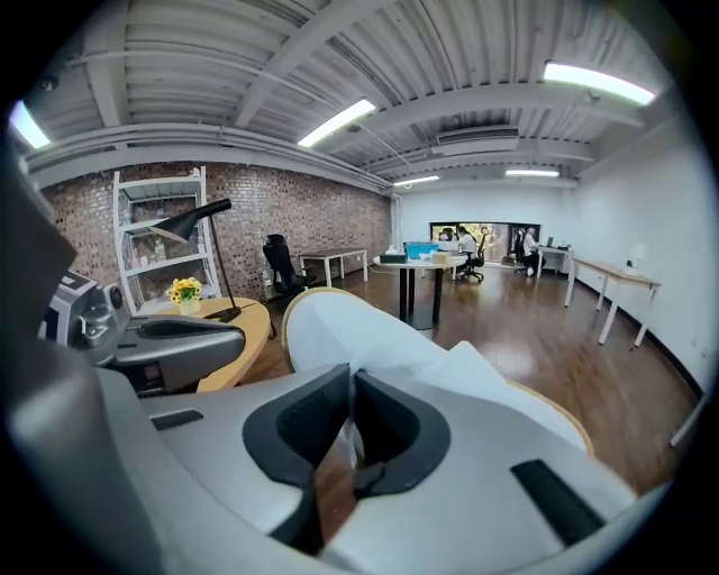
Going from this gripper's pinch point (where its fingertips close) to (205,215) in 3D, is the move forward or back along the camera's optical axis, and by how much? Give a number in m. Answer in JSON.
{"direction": "forward", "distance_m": 0.419}

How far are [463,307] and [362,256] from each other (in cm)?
344.7

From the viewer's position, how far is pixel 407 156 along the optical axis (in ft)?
10.931

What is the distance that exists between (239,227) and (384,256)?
93.08 inches

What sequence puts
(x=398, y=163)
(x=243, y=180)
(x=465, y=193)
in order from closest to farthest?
(x=243, y=180)
(x=398, y=163)
(x=465, y=193)

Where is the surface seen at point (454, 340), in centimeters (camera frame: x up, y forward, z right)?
(-59.7, 151.2, 99.6)

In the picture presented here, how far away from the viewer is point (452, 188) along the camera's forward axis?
4664mm

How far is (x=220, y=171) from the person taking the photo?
193.4cm

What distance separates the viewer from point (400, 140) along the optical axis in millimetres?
3002

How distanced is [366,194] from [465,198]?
319.6cm

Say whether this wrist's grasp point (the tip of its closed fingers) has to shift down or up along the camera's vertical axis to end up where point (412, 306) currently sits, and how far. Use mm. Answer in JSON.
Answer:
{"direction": "down", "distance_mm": 279}

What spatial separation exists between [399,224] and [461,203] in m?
2.264

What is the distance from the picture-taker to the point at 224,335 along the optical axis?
0.124 m

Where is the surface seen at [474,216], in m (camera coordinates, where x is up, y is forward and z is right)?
(2.095, 4.576, 3.817)

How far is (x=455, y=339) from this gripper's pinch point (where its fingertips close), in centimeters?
182.4

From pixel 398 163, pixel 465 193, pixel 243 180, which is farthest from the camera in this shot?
pixel 465 193

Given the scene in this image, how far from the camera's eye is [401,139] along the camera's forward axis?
295.6 centimetres

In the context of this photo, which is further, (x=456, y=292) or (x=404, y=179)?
(x=404, y=179)

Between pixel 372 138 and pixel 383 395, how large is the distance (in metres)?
4.203

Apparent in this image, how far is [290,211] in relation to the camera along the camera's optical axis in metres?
3.077

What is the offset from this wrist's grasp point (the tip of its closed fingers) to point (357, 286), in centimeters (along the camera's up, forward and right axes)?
(-6.1, 347.8, 5.8)

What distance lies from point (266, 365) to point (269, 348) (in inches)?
11.10

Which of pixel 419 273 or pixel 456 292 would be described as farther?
pixel 419 273

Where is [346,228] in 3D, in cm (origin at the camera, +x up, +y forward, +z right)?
(143.1, 444.7, -23.7)

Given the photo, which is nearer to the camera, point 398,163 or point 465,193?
point 398,163

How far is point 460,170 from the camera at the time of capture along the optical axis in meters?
4.152

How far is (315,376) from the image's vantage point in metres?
0.081
